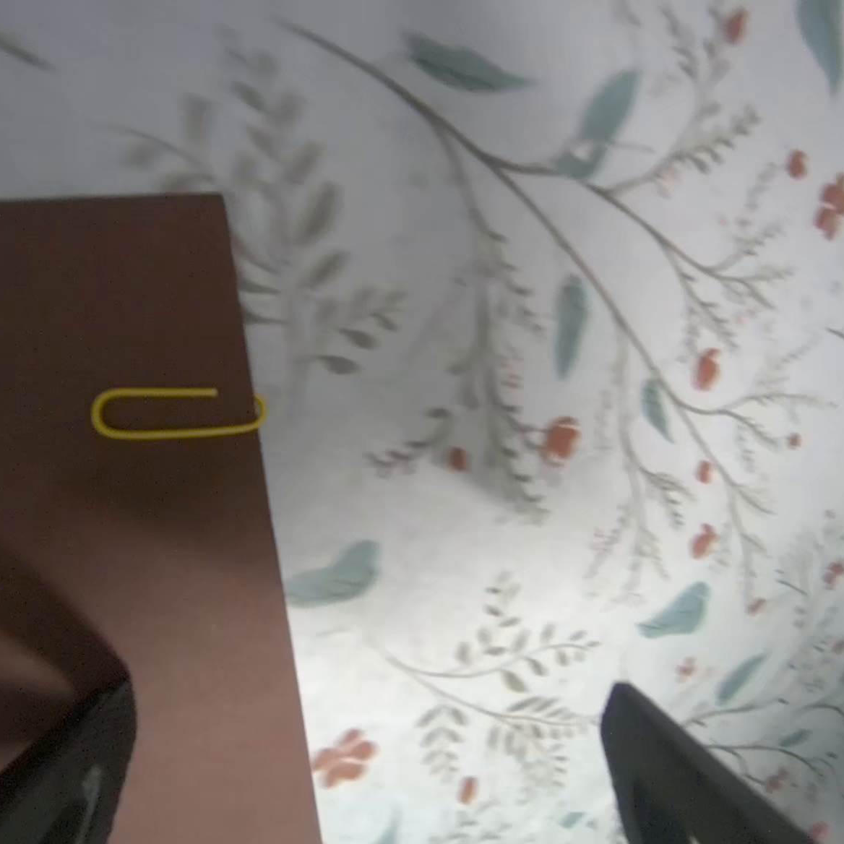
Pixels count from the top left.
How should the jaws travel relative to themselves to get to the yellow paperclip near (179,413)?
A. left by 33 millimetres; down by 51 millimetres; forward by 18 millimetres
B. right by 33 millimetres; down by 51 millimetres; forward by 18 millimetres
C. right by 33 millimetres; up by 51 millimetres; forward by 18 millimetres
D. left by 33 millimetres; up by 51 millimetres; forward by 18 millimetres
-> D
